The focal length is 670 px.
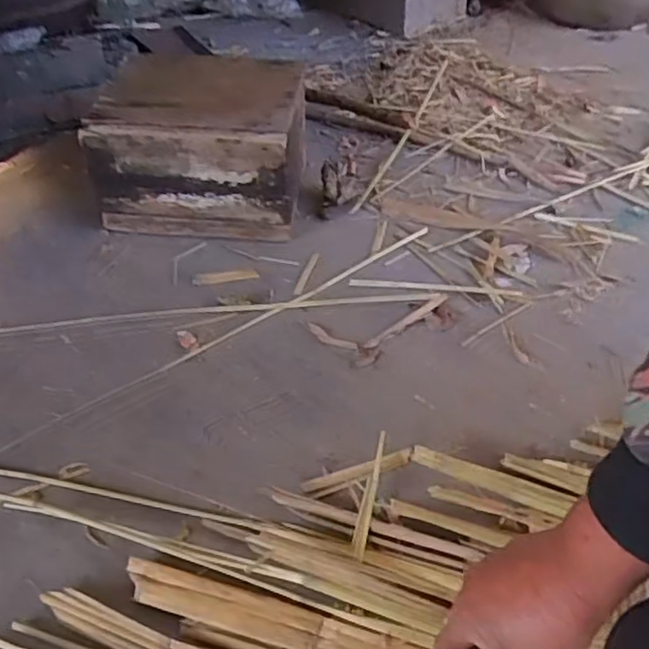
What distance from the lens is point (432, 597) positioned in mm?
507

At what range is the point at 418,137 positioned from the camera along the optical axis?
1035mm

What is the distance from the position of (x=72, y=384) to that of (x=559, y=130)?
2.761ft

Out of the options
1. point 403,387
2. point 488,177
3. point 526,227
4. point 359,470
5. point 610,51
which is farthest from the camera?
point 610,51

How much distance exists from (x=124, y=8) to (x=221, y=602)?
1.325 m

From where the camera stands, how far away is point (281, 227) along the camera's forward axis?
84.5 centimetres

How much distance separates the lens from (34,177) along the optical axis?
942 millimetres

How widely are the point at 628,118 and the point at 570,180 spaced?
0.788 feet

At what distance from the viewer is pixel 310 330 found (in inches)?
29.25

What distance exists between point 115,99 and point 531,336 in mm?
568

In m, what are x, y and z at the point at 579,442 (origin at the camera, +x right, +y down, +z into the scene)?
(0.237, 0.110, 0.619)

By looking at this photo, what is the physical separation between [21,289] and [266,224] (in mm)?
300

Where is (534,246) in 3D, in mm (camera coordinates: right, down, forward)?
(270, -100, 858)

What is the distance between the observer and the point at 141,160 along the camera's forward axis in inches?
30.92

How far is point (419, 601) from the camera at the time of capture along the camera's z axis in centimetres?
50.1

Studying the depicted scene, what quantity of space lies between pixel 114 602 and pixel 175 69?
663 mm

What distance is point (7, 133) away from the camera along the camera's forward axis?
3.365 ft

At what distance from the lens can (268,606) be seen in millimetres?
505

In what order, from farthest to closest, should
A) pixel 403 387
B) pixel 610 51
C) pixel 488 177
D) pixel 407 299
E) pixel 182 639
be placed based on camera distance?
1. pixel 610 51
2. pixel 488 177
3. pixel 407 299
4. pixel 403 387
5. pixel 182 639

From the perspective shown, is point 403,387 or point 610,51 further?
point 610,51

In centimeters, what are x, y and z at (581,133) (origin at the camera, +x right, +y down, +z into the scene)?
(41.4, -30.8, 107.7)

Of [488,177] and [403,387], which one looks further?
[488,177]

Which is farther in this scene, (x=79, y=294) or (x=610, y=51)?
(x=610, y=51)
